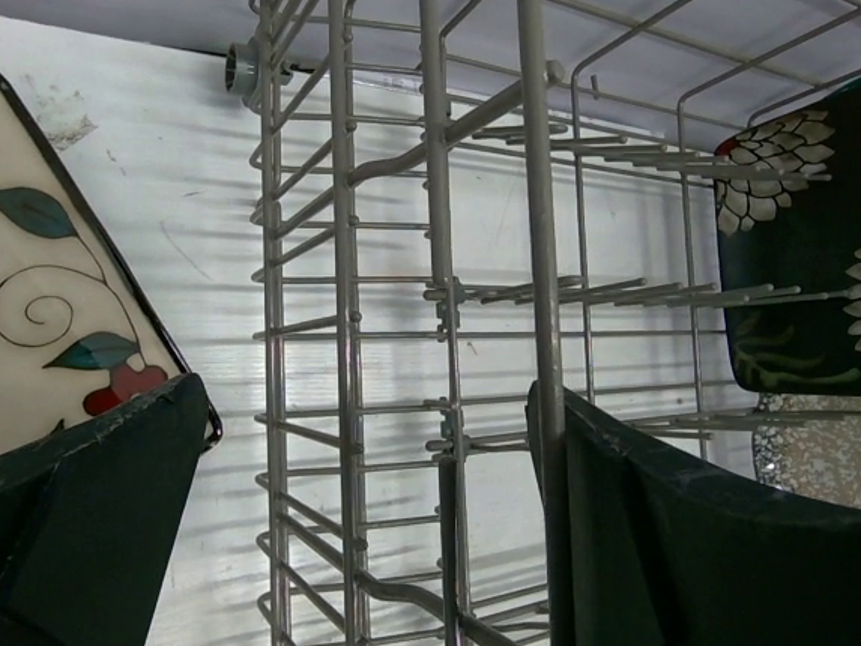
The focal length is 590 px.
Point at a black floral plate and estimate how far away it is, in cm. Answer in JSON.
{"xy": [789, 232], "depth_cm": 40.5}
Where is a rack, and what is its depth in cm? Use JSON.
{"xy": [519, 622], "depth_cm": 38.1}
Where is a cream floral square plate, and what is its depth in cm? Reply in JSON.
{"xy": [41, 334], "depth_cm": 27.2}
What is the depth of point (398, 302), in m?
0.358
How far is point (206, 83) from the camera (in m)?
0.327
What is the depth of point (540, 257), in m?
0.114
